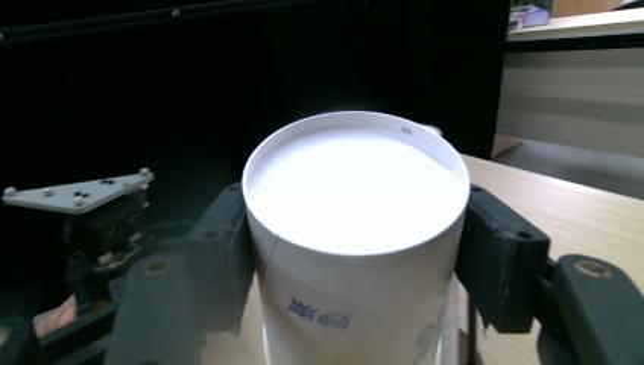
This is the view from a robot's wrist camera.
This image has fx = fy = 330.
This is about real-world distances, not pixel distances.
The estimated distance from pixel (x=618, y=104) to pixel (x=350, y=309) is 1620 mm.
Of pixel (x=114, y=292) and pixel (x=350, y=309), the one with the larger depth is pixel (x=114, y=292).
From the viewpoint of this photo, pixel (x=618, y=104) is 1220 mm away.
Going straight from pixel (x=114, y=292) to pixel (x=429, y=35) covers 1321 mm.
In this photo, of pixel (x=359, y=227) and pixel (x=429, y=35), the one closer to the camera is pixel (x=359, y=227).
